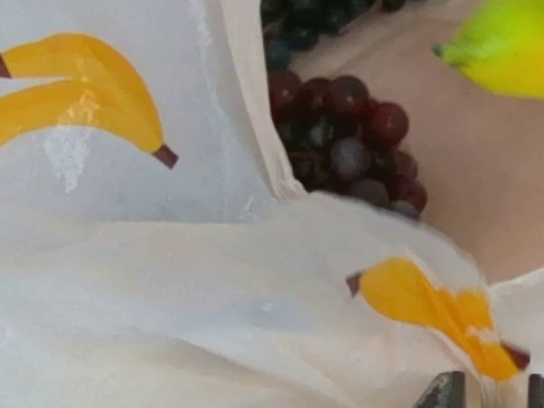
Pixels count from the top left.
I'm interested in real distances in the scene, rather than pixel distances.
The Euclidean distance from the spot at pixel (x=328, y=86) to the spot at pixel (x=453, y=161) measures 3.2 in.
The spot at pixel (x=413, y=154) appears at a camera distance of 17.4 in.
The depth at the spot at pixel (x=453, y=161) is 17.4 in.
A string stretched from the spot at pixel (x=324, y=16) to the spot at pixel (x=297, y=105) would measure 2.2 in.
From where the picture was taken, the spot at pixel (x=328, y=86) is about 16.0 in away.
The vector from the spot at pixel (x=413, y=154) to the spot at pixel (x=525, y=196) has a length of 2.5 in.
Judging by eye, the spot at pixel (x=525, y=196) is 17.1 in from the camera.
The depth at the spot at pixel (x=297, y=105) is 16.3 in.
